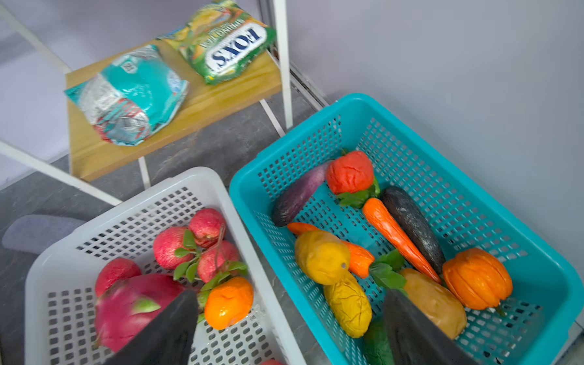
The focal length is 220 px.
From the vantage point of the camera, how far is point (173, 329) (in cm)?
7.7

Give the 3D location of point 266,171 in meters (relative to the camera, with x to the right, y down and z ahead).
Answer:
(-0.038, -0.016, 0.331)

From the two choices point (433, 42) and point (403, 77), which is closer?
point (433, 42)

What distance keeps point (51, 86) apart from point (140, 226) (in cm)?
34.8

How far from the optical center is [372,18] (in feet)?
1.042

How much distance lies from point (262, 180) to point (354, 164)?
14.3 cm

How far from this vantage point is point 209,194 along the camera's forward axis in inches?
13.46

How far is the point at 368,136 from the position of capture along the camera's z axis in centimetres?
37.2

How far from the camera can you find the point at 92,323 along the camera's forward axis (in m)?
0.305

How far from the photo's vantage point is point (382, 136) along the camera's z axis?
34.9cm

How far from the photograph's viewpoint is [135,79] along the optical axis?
0.258 metres

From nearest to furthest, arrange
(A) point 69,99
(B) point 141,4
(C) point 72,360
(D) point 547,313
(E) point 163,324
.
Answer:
1. (E) point 163,324
2. (D) point 547,313
3. (C) point 72,360
4. (A) point 69,99
5. (B) point 141,4

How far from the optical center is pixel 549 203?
260 mm

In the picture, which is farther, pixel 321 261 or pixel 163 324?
pixel 321 261

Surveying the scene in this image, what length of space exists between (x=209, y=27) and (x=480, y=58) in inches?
13.14

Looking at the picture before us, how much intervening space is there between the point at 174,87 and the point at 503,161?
41.2 cm

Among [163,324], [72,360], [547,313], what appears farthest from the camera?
[72,360]

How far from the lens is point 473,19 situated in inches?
8.73

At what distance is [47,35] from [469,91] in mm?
657

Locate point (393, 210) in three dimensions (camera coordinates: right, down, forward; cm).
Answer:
(15.9, 4.1, 34.7)

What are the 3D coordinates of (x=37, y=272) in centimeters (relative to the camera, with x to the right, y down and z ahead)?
(-32.4, 10.7, 27.8)

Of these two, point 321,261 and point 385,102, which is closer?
point 321,261

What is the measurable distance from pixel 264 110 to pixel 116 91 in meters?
0.276
